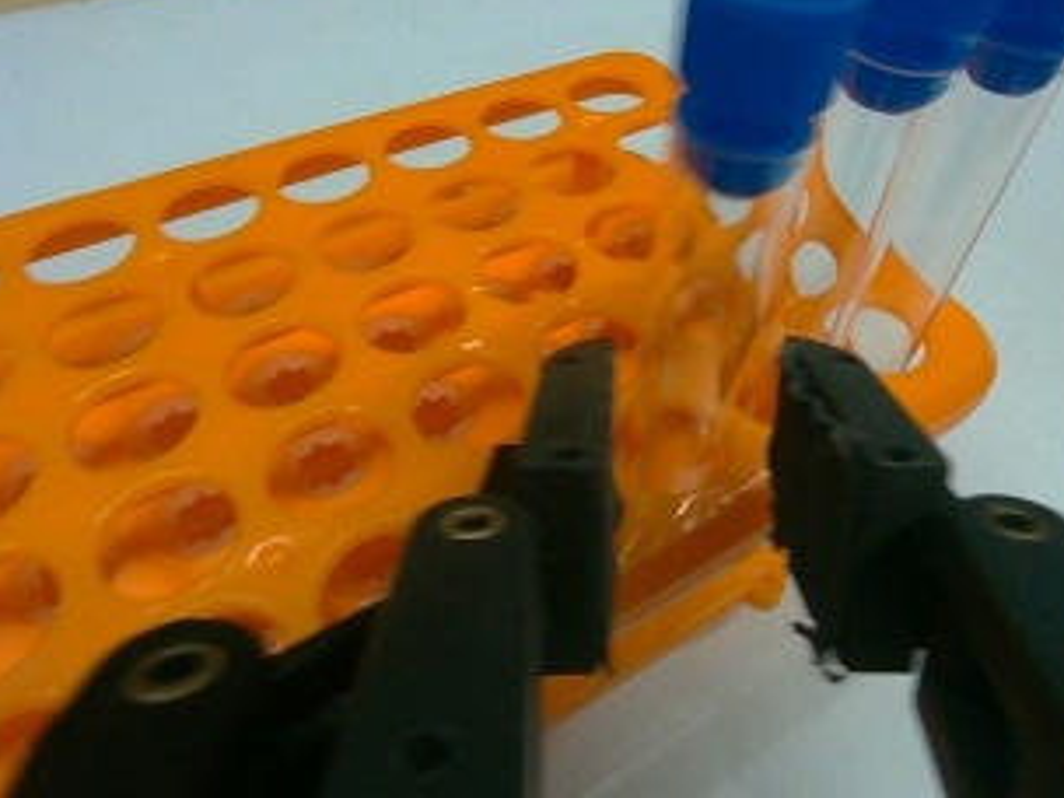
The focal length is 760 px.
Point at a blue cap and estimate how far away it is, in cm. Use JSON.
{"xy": [771, 5], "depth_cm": 5.3}
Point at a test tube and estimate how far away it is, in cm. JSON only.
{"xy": [967, 141], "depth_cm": 10.0}
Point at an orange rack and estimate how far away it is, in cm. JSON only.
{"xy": [215, 351], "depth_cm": 12.4}
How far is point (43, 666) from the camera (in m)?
0.093
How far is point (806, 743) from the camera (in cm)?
13.6
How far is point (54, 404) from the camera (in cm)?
11.6
